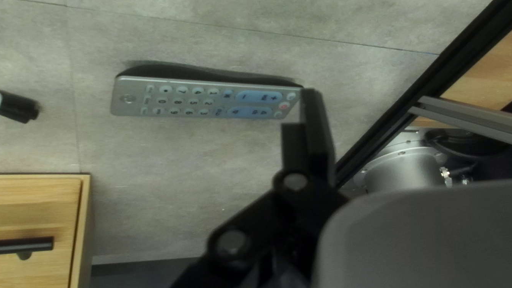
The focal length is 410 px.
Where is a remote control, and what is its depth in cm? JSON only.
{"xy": [160, 90], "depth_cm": 30.3}
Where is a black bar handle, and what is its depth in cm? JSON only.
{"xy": [22, 246], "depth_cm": 35.9}
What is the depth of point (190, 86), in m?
0.309
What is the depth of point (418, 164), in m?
0.510
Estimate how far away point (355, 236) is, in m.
0.077
